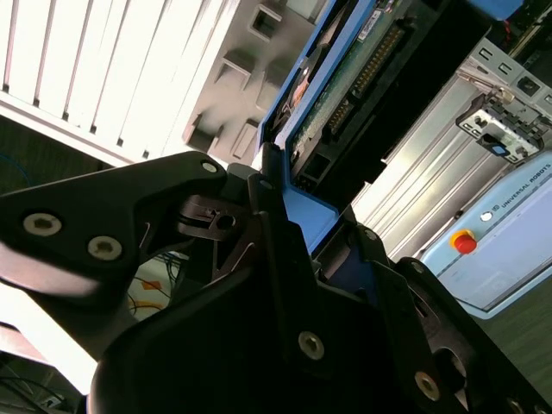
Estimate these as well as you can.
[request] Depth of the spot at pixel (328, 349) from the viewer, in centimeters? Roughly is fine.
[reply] 7
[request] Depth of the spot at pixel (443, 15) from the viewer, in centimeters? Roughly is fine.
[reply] 11
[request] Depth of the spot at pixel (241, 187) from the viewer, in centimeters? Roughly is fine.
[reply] 12
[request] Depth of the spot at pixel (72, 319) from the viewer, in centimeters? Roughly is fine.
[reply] 7
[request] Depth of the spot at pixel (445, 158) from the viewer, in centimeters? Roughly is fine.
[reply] 50
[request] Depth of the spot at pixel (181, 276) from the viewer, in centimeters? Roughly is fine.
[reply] 134
